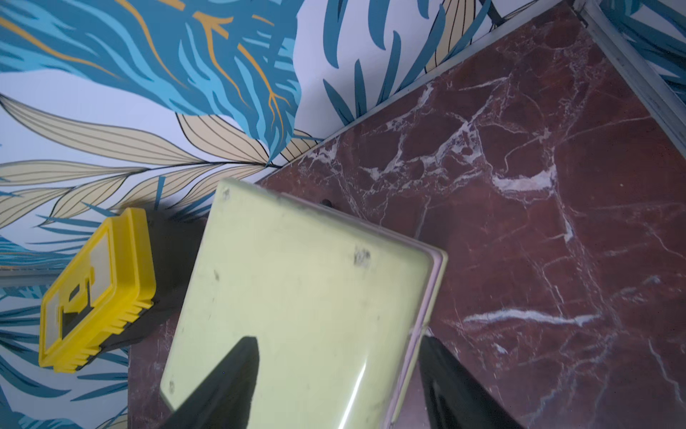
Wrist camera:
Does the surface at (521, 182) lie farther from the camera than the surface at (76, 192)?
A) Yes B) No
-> B
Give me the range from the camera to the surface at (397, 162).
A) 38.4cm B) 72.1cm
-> A
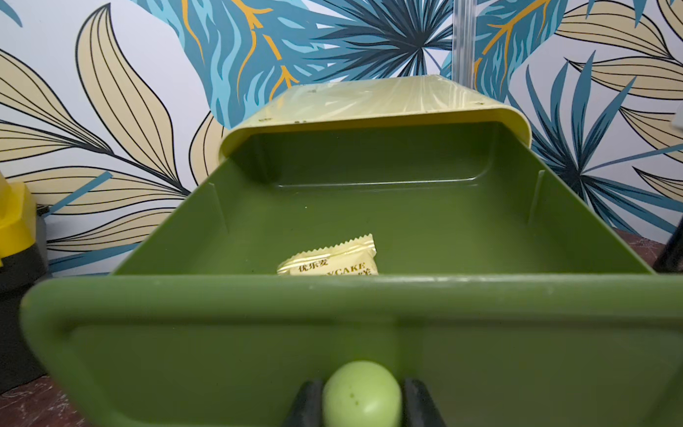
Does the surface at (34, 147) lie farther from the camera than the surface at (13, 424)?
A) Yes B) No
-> A
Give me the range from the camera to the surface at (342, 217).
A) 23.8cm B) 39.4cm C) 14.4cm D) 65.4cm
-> A
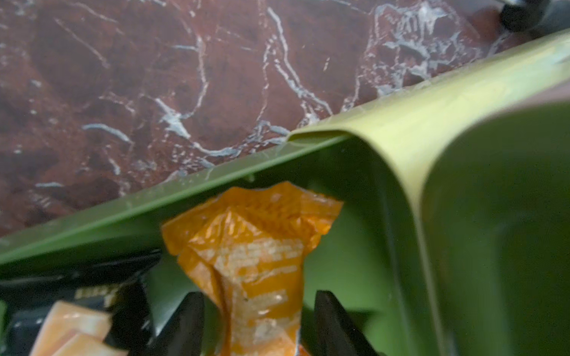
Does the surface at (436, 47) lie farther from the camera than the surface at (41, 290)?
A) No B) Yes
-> B
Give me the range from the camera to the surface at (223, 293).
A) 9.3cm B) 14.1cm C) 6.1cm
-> A
